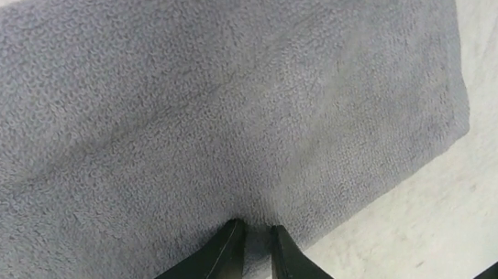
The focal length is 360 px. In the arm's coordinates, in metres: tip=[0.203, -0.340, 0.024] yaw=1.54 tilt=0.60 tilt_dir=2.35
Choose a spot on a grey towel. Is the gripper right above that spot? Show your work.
Grey towel: pixel (158, 102)
Spot straight below the gripper: (246, 219)
Error right in the picture ≈ -0.032 m
Error up in the picture ≈ 0.054 m
Picture right, in the arm's axes = (cos(yaw), sin(yaw)) = (cos(1.54), sin(1.54)) = (0.031, 1.000)
Picture up, in the arm's axes = (-sin(yaw), cos(yaw)) = (-1.000, 0.031)
Move = error right × picture right + error up × picture up = -0.032 × (0.031, 1.000) + 0.054 × (-1.000, 0.031) = (-0.055, -0.030) m
Target = tip + move = (0.203, -0.340) + (-0.055, -0.030) = (0.148, -0.370) m
Length of the move = √((-0.055)² + (-0.030)²) = 0.063 m
Lined up (within 0.02 m)? 0.063 ≥ 0.02, so no
